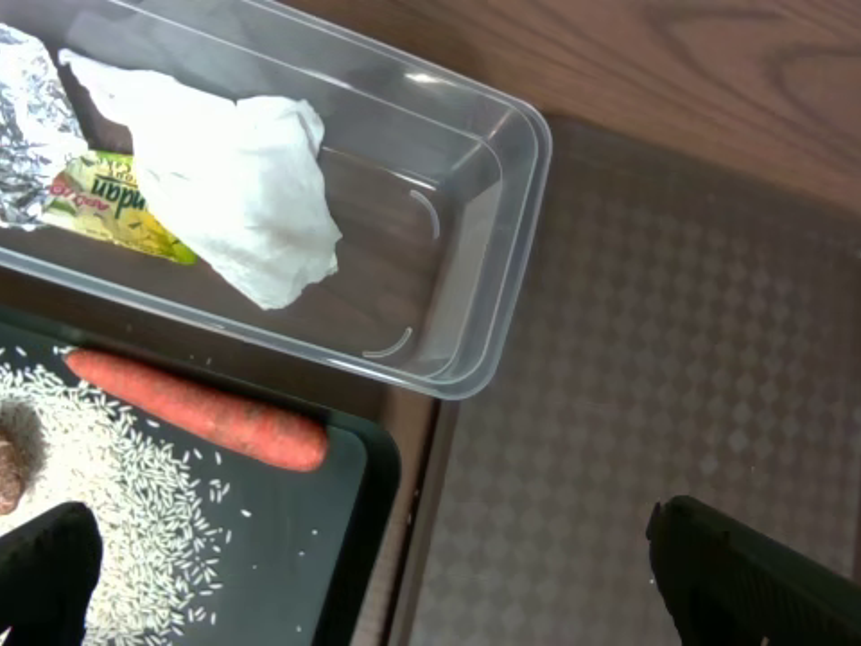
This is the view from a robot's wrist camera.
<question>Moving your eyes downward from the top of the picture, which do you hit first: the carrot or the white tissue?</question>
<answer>the white tissue</answer>
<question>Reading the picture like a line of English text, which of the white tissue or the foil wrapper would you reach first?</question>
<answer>the foil wrapper</answer>
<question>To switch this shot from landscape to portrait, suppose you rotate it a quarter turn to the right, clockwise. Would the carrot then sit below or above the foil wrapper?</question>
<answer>below</answer>
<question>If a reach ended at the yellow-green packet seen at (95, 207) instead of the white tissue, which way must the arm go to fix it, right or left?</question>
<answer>right</answer>
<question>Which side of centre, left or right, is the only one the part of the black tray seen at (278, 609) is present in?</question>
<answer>left</answer>
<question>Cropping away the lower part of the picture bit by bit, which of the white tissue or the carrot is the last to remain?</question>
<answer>the white tissue</answer>
